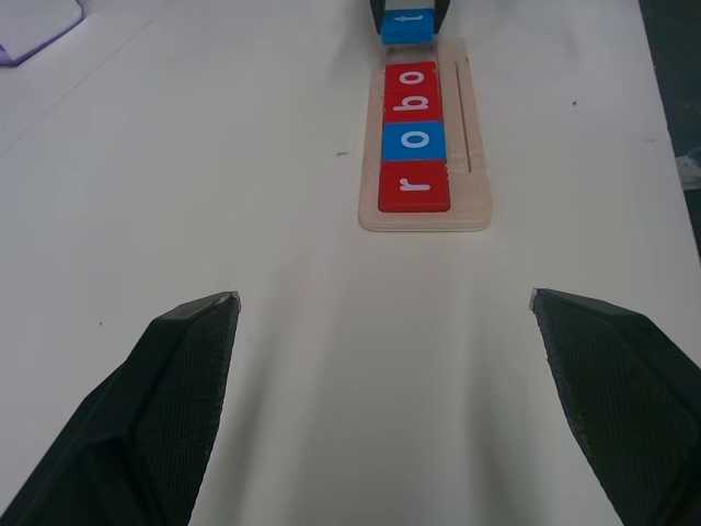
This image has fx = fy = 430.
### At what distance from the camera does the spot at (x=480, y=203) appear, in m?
Roughly 0.191 meters.

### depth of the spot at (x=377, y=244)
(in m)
Estimated at 0.188 meters.

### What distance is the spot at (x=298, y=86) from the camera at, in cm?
Roughly 26.9 centimeters.

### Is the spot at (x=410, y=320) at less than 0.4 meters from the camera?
yes

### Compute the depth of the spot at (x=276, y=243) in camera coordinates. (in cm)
Its depth is about 19.4 centimeters.

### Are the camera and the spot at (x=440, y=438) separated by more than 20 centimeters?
no

